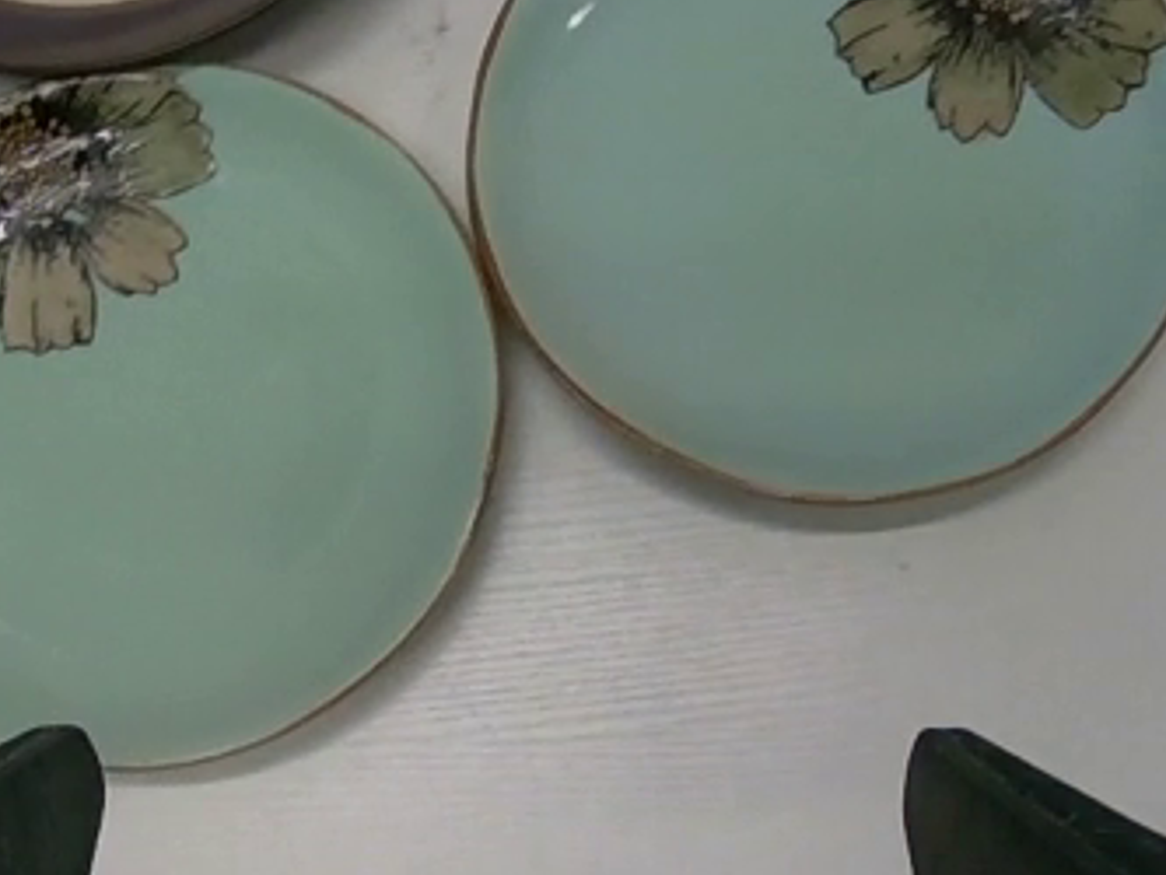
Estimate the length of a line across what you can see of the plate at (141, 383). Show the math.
True size ~ 19.3 cm
Opposite edges: (140, 75), (140, 764)
Size in the image = 764 - 75 = 689 px
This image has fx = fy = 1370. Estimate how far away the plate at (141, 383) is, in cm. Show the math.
Depth = focal length * true size / size in the image = 1370 * 19.3 / 689 = 38.4 cm
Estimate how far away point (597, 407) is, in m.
0.356
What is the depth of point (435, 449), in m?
0.364
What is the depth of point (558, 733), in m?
0.362
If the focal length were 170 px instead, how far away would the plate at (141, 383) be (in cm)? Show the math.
Depth = focal length * true size / size in the image = 170 * 19.3 / 689 = 4.8 cm
